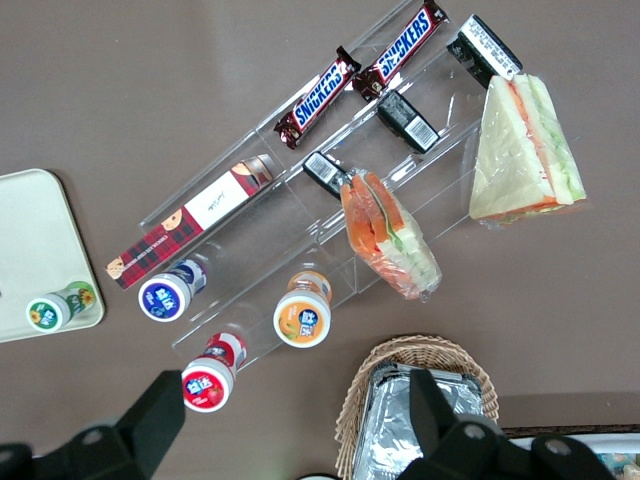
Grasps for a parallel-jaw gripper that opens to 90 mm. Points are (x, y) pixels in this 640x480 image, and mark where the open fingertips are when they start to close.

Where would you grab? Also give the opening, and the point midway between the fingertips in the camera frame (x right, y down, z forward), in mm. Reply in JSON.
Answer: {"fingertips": [[152, 267], [193, 314]], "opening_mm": 75, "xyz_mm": [-185, 62, 470]}

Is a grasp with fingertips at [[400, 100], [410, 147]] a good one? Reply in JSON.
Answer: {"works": false, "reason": "too_narrow"}

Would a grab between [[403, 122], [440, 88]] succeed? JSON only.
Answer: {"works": false, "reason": "finger_hits_object"}

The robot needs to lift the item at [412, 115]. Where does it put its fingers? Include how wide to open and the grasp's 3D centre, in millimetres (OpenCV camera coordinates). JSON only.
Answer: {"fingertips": [[388, 142], [422, 106]], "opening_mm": 53, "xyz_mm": [91, -131, 435]}

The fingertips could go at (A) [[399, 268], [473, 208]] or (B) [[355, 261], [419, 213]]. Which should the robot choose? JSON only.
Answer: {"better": "B", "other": "slips"}

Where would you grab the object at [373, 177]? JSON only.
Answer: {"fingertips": [[349, 260], [419, 206]]}

